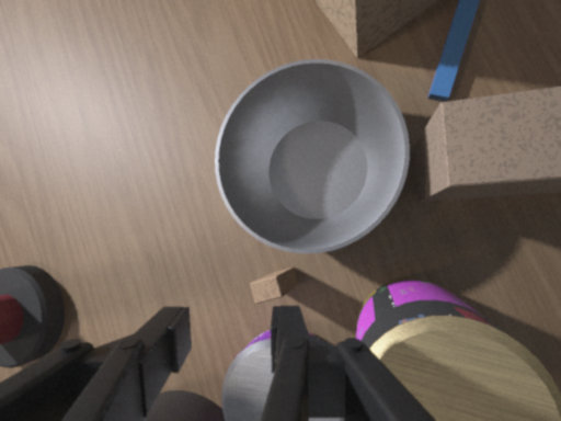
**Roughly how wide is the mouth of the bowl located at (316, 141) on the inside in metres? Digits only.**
0.114

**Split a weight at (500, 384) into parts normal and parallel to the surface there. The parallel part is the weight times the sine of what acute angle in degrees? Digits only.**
0

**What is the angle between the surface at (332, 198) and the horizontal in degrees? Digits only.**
0

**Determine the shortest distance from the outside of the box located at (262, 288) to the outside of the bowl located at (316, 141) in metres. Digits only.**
0.016

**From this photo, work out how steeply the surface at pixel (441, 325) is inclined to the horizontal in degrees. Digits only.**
43

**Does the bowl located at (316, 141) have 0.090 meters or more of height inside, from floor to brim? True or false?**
False

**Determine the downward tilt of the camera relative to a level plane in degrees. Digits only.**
75

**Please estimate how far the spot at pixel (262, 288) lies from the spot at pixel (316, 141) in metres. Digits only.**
0.115

